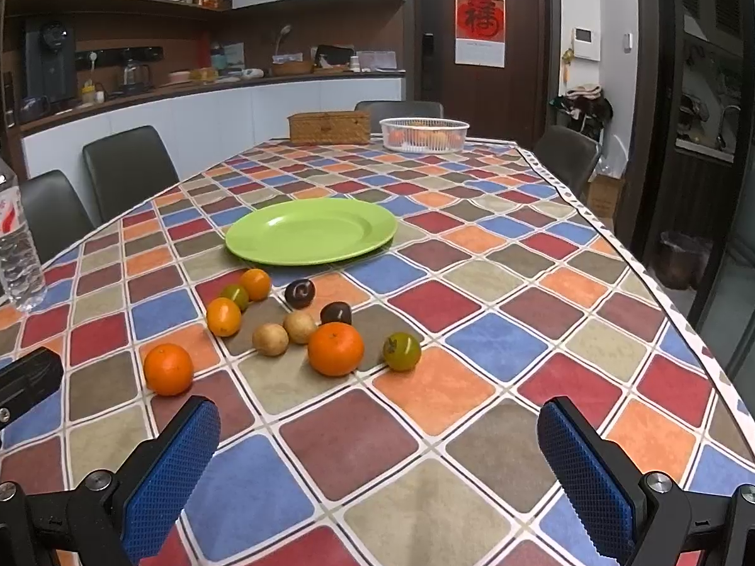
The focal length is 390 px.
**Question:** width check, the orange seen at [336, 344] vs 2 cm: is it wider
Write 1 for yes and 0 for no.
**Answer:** 1

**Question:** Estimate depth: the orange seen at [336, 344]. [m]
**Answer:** 0.268 m.

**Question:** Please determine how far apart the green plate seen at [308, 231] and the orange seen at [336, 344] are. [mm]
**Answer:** 275 mm.

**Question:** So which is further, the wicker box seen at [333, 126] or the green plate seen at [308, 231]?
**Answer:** The wicker box.

